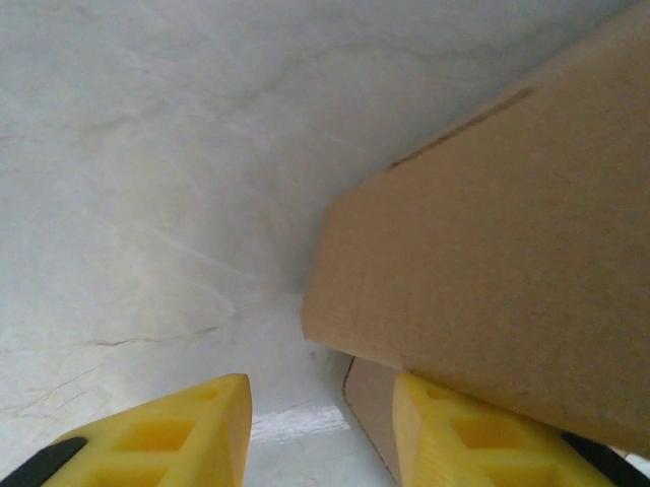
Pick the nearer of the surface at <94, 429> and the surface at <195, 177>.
surface at <94, 429>

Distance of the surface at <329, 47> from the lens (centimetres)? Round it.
18

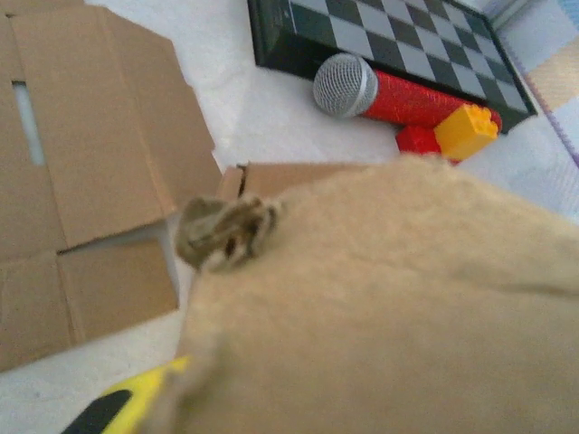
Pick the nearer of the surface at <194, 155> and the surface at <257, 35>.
surface at <194, 155>

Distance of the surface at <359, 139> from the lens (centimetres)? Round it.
32

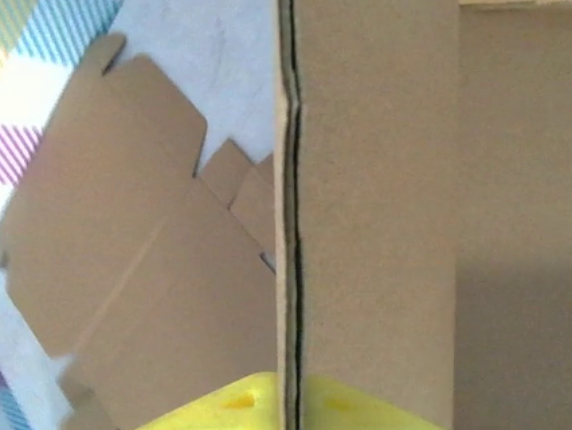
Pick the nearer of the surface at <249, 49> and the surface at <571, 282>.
surface at <571, 282>

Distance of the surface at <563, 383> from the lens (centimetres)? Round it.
28

